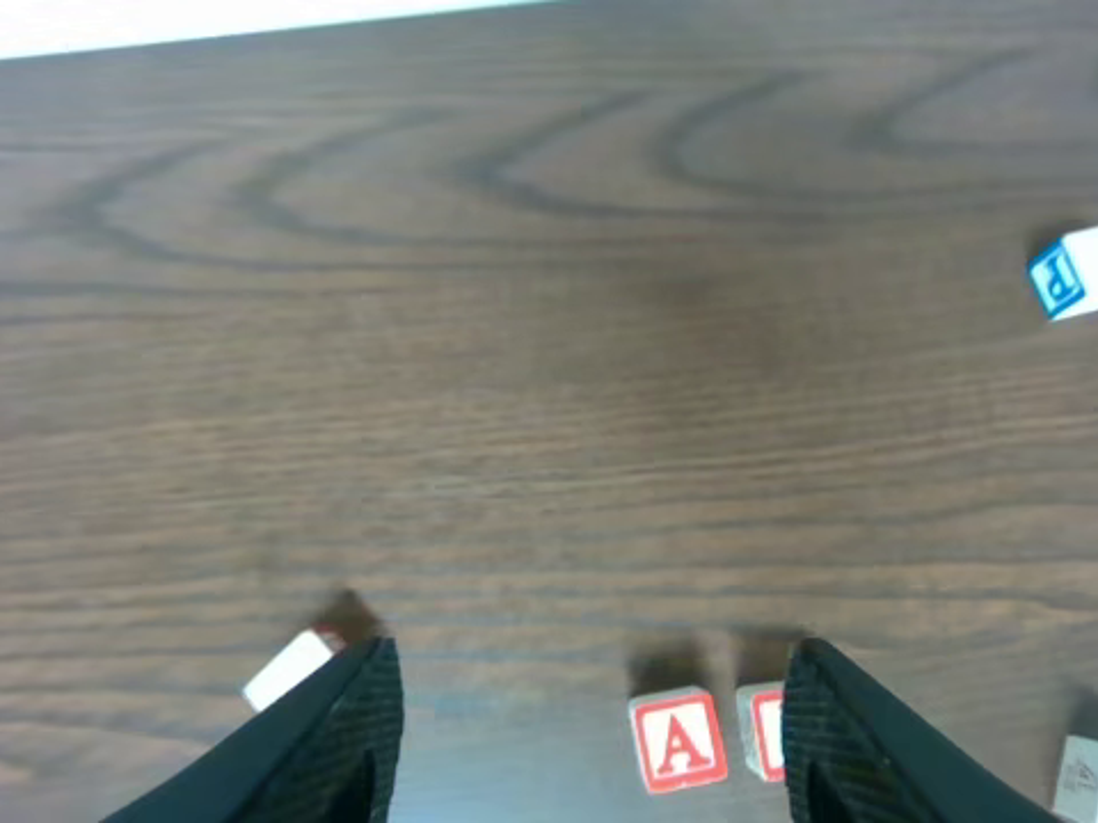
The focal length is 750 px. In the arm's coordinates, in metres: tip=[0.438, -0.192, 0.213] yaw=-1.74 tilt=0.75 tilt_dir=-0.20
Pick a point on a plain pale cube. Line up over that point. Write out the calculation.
Plain pale cube: pixel (293, 654)
Spot straight below the gripper: (567, 650)
Error right in the image: about -0.102 m
Error up in the image: about -0.002 m
Image right, in the arm's axes = (cos(yaw), sin(yaw)) = (cos(-1.74), sin(-1.74)) = (-0.168, -0.986)
Image up, in the arm's axes = (-sin(yaw), cos(yaw)) = (0.986, -0.168)
Move = error right * image right + error up * image up = -0.102 * (-0.168, -0.986) + (-0.002) * (0.986, -0.168) = (0.015, 0.101) m
Target = tip + move = (0.438, -0.192) + (0.015, 0.101) = (0.453, -0.091) m
Distance to move = sqrt(0.015^2 + 0.101^2) = 0.102 m
Already lined up (within 0.02 m)? 0.102 >= 0.02, so no
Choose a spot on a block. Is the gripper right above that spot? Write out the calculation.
Block: pixel (1092, 270)
Spot straight below the gripper: (567, 650)
Error right in the image: about 0.227 m
Error up in the image: about 0.160 m
Image right, in the arm's axes = (cos(yaw), sin(yaw)) = (cos(-1.74), sin(-1.74)) = (-0.168, -0.986)
Image up, in the arm's axes = (-sin(yaw), cos(yaw)) = (0.986, -0.168)
Move = error right * image right + error up * image up = 0.227 * (-0.168, -0.986) + 0.160 * (0.986, -0.168) = (0.120, -0.251) m
Target = tip + move = (0.438, -0.192) + (0.120, -0.251) = (0.558, -0.443) m
Distance to move = sqrt(0.120^2 + (-0.251)^2) = 0.278 m
Lined up (within 0.02 m)? 0.278 >= 0.02, so no
